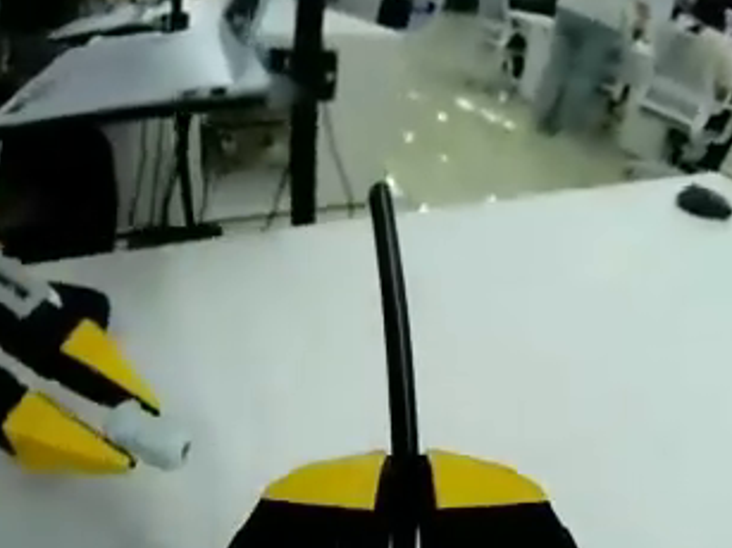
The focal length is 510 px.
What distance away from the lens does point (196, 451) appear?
11.07 inches

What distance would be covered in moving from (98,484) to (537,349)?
1.075 feet

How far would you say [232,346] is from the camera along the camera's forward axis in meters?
0.360

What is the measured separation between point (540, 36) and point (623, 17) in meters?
1.057

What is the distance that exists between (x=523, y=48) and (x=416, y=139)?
1866 millimetres

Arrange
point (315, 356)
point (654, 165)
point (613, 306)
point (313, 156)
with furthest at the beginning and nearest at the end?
point (654, 165)
point (313, 156)
point (613, 306)
point (315, 356)

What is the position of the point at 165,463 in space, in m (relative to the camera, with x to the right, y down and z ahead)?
(-0.072, 0.070, 0.163)

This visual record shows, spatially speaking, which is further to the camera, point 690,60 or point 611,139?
point 611,139

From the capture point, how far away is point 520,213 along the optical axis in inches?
23.18

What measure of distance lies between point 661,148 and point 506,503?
3709mm

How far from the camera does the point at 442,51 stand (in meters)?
4.667

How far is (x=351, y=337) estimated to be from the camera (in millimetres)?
383

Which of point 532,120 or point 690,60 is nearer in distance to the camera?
point 690,60

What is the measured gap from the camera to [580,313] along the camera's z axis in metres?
0.428

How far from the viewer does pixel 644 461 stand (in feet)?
0.951

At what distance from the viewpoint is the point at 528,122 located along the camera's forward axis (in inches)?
151.15

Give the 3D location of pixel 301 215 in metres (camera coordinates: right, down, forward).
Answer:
(-0.085, -0.076, 0.664)

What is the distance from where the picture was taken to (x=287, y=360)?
355mm

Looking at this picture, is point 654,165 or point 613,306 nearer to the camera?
point 613,306

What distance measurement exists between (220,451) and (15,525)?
0.454 ft

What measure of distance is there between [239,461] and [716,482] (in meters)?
0.314

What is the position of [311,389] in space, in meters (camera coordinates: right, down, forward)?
(-0.037, 0.079, 0.336)

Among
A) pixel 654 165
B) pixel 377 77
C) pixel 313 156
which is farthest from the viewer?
pixel 654 165
